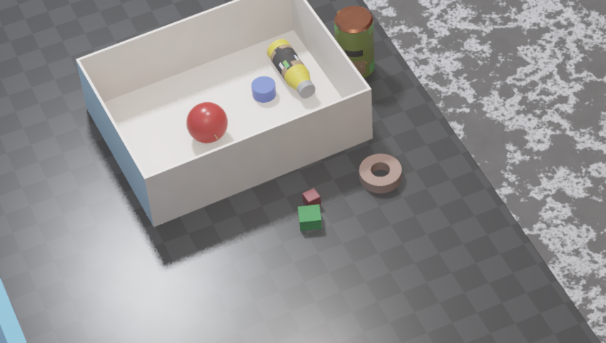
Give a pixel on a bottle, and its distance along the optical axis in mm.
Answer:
(291, 68), 2855 mm

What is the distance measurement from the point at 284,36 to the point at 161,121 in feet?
0.940

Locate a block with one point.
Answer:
[309, 217]

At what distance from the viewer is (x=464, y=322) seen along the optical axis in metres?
2.544

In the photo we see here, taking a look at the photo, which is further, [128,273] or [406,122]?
[406,122]

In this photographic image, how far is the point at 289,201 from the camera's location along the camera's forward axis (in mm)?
2720

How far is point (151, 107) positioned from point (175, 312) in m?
0.439

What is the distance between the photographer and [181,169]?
2.633m

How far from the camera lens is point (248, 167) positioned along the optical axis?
2.704m

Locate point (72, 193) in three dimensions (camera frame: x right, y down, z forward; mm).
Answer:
(-381, 36, 2755)

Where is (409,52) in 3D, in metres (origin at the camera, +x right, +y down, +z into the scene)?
(0.258, -0.289, 4.052)

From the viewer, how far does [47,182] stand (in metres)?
2.773

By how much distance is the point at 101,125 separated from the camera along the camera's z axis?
9.180ft

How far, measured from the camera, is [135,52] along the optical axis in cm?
283.5

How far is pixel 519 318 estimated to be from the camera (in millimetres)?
2544

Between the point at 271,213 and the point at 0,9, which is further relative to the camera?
the point at 0,9

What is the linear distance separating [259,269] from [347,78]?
1.236 ft

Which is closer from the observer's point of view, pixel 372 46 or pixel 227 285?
pixel 227 285

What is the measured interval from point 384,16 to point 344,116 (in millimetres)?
1450
